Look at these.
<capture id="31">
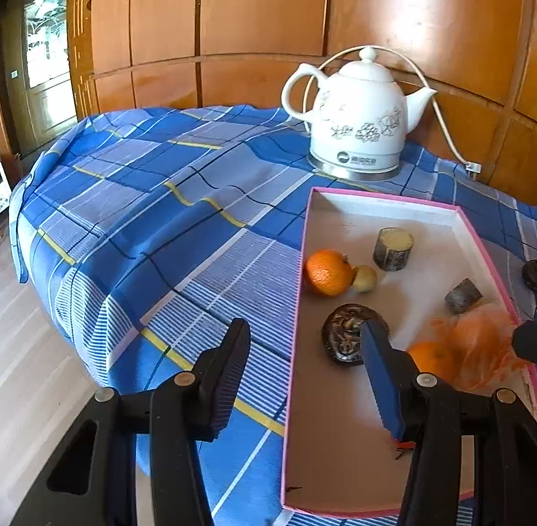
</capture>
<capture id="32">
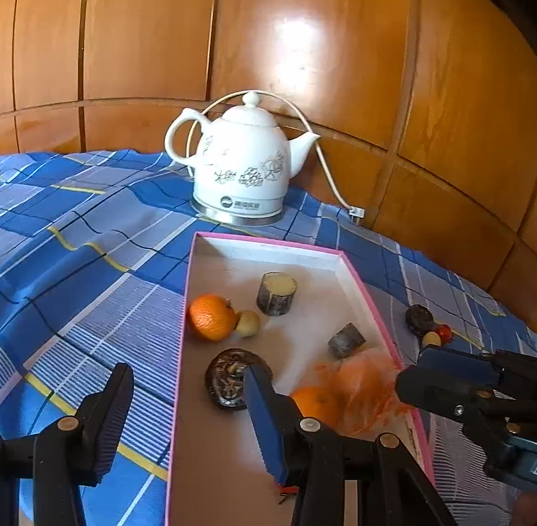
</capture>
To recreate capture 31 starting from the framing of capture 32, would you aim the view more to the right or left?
Left.
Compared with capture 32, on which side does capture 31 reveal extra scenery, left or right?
Left.
